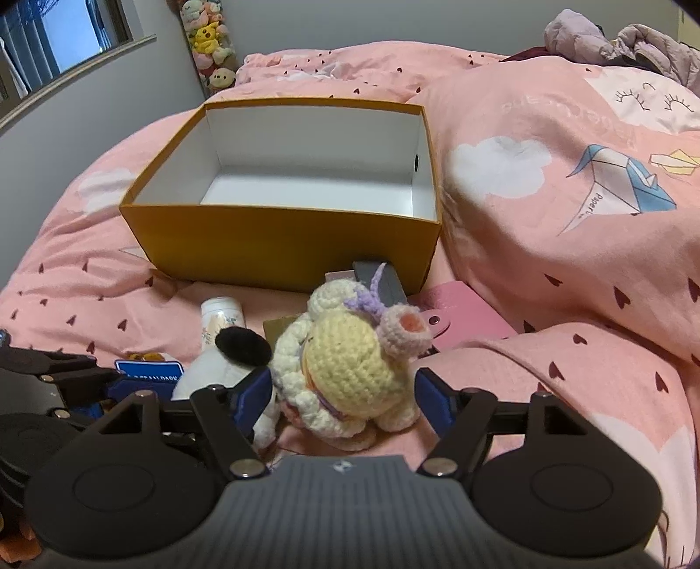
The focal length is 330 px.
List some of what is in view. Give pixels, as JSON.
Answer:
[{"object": "pink wallet", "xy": [459, 315]}]

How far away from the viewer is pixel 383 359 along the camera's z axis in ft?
0.443

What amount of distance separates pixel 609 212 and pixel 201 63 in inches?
84.21

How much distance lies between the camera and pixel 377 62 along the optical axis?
0.632 m

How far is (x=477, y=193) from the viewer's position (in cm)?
27.1

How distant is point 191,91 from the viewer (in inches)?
61.44

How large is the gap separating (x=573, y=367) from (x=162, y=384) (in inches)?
10.40

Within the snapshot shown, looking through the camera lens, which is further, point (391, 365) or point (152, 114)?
point (152, 114)

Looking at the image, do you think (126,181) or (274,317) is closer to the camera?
(274,317)

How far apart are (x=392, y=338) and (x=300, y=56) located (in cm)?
113.7

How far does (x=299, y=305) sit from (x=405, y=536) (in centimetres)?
29.0

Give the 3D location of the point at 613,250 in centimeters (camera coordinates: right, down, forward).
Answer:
(16.7, -2.9, 15.3)

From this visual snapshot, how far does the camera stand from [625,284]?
0.147 m

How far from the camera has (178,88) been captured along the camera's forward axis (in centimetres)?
144.7

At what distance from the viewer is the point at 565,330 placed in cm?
17.8

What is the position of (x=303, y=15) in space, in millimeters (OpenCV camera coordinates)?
(-248, -1620, 1362)

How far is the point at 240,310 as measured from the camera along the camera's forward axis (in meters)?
0.314

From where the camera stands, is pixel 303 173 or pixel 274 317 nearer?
pixel 274 317
